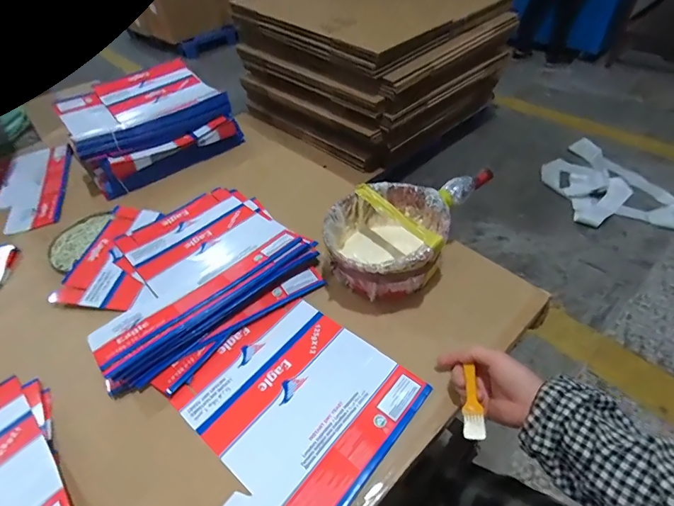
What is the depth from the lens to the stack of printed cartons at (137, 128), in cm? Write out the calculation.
Edges: (75, 155), (226, 92)
Real size parallel to the image plane ≈ 40.4 cm
Size in pixels = √((226 - 75)² + (155 - 92)²) = 164 px
Focal length ≈ 400 px
Depth = focal length × real size / size in pixels = 400 × 40.4 / 164 = 98.5 cm
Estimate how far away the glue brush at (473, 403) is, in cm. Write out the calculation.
Edges: (471, 363), (475, 440)
Real size parallel to the image plane ≈ 8.8 cm
Size in pixels = √((475 - 471)² + (440 - 363)²) = 77 px
Depth = focal length × real size / size in pixels = 400 × 8.8 / 77 = 45.7 cm
